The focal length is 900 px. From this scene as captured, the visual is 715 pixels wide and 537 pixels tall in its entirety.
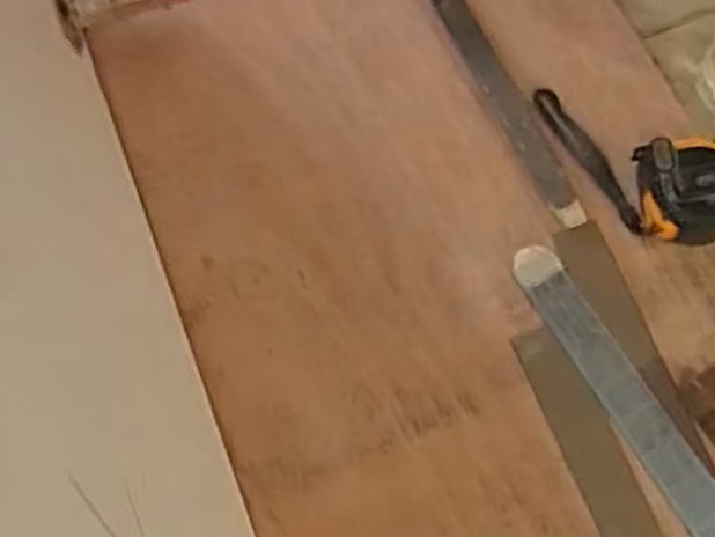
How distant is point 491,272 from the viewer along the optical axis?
0.527 meters

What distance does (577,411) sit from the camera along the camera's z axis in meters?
0.496

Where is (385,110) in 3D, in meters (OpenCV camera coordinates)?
(0.019, -0.100, 0.570)

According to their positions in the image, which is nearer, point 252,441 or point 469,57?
point 252,441

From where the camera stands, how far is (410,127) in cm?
56.4

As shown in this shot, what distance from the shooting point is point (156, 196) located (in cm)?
56.2

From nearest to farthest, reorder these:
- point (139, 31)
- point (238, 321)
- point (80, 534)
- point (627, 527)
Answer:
point (80, 534), point (627, 527), point (238, 321), point (139, 31)

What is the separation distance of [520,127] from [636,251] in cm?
10.7

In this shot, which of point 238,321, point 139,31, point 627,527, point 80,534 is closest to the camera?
point 80,534

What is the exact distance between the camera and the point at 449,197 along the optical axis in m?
0.545

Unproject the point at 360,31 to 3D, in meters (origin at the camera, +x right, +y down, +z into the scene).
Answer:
(0.003, -0.155, 0.595)

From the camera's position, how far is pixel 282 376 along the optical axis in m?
0.523

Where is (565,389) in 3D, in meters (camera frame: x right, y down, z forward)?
(0.118, 0.069, 0.501)

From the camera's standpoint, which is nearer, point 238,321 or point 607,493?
point 607,493

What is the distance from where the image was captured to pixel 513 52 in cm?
58.6

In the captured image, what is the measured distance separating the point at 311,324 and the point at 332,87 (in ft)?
0.521

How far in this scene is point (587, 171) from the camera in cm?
54.7

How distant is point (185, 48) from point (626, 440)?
0.375 m

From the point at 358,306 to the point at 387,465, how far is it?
9.5cm

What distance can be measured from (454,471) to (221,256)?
187 mm

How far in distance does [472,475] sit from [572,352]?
3.54 inches

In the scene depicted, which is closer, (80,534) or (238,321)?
(80,534)

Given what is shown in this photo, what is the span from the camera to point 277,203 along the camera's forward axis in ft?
1.814
